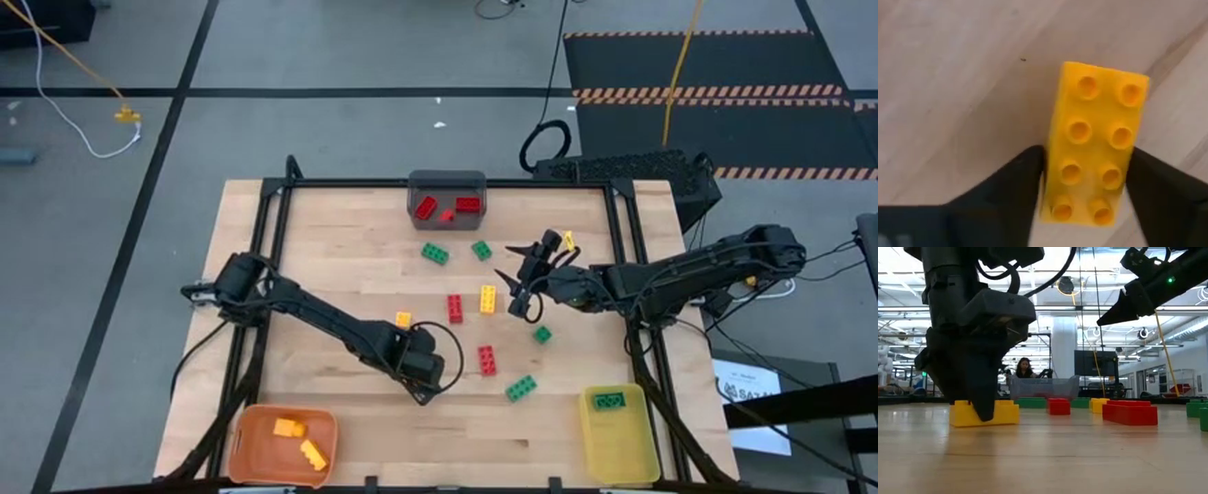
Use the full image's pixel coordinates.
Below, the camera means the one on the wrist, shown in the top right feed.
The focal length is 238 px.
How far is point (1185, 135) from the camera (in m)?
0.114
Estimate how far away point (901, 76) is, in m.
0.090
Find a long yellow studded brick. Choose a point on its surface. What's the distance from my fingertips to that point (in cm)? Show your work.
Where the fingertips would meet: pixel (1079, 159), depth ≈ 11.0 cm
Long yellow studded brick: pixel (1096, 142), depth ≈ 8.6 cm
Ahead = object depth - fingertip depth = 8.6 - 11.0 = -2.4 cm
Right of the fingertips ≈ 0.4 cm
Down from the fingertips ≈ -1.0 cm
Total distance = √(ahead² + right² + down²) = √((-2.4)² + 0.4² + (-1.0)²) = 2.6 cm
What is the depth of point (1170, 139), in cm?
11.4
